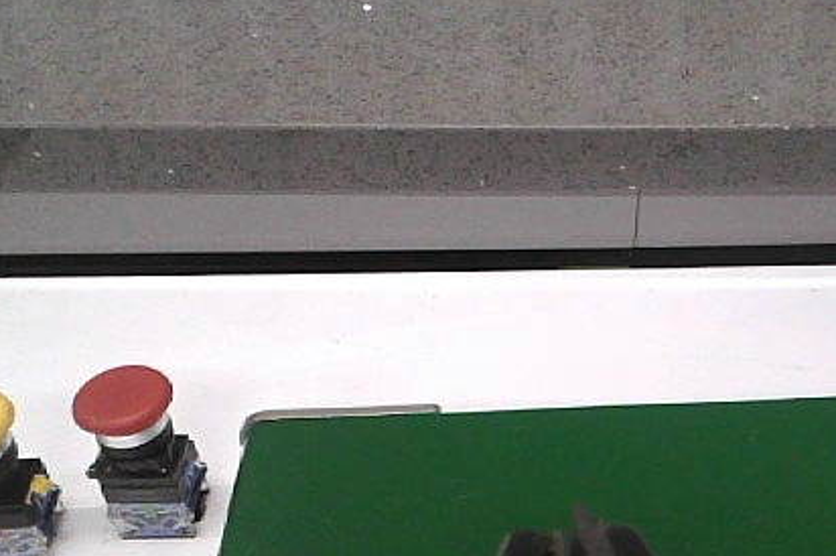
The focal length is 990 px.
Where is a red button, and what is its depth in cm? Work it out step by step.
Location: (124, 400)
Edges: (74, 400), (169, 400)
Span in the image = 169 - 74 = 95 px
Physical span ~ 3.7 cm
Distance from the camera = focal length * physical span / span in the image = 990 * 3.7 / 95 = 38.6 cm
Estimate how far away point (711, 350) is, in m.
0.547
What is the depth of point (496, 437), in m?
0.401
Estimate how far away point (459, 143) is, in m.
0.534
